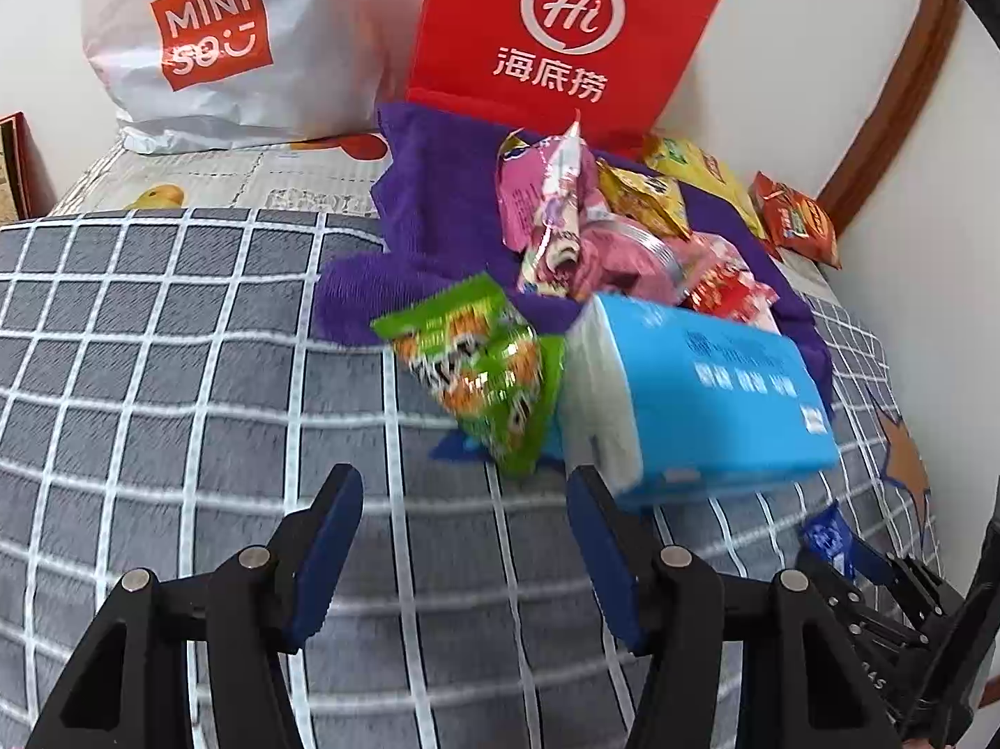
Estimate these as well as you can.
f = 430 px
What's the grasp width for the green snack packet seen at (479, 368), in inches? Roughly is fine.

Something like 2 in.

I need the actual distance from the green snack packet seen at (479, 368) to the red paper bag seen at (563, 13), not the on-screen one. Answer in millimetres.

I get 296 mm.

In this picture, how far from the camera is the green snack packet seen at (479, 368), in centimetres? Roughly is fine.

That's 17 cm.

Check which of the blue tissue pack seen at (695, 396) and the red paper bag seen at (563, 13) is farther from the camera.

It would be the red paper bag.

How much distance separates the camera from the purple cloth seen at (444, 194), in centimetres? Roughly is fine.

Around 25 cm.

